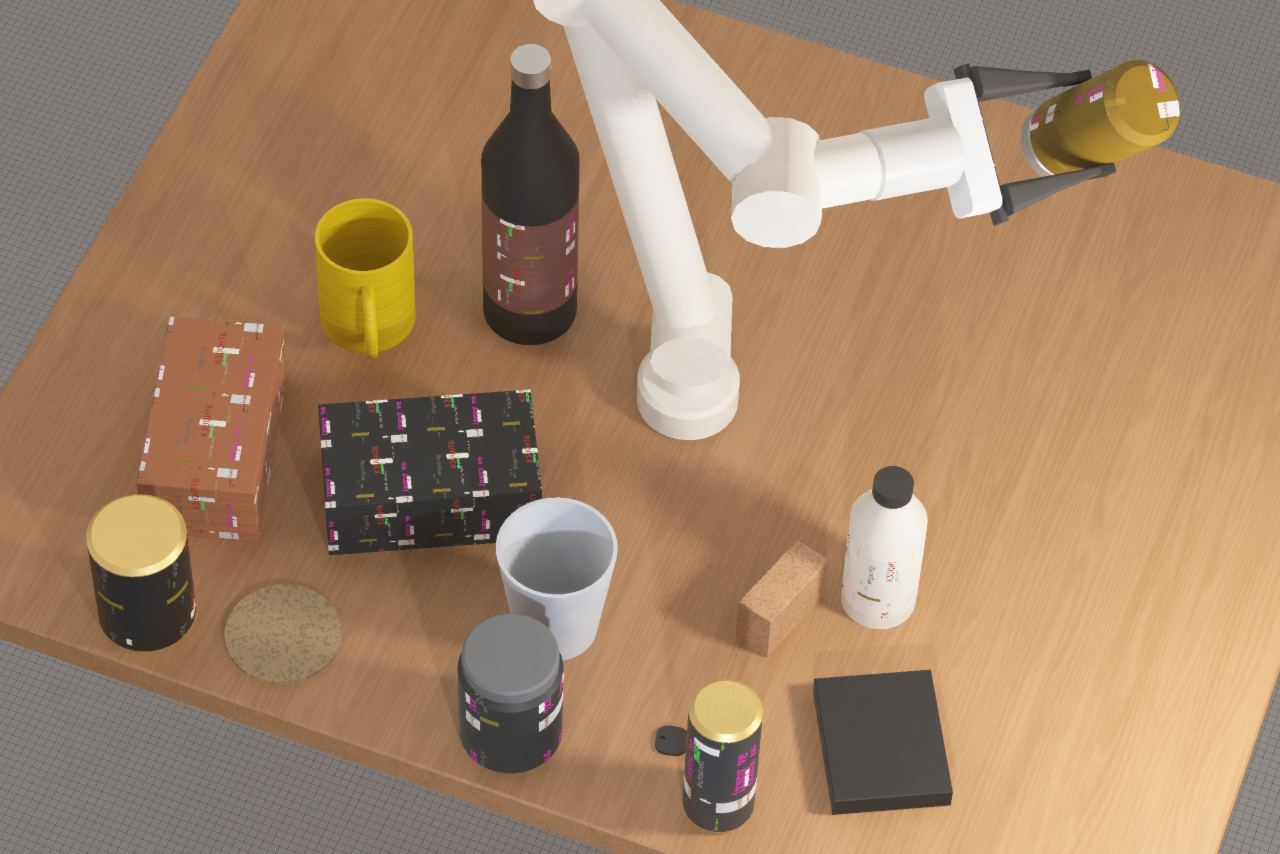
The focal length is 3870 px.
Question: Distance from the box at (x=782, y=598) to the cup at (x=558, y=568)?
Answer: About 17 centimetres

Question: Depth to pixel (x=391, y=666), please.
Answer: About 292 centimetres

Question: I want the one farther from the camera, the can at (x=722, y=755) or pixel (x=874, y=220).
Answer: Pixel (x=874, y=220)

Question: Based on this photo, what's the distance between pixel (x=874, y=220) and the can at (x=722, y=755)?
Answer: About 61 centimetres

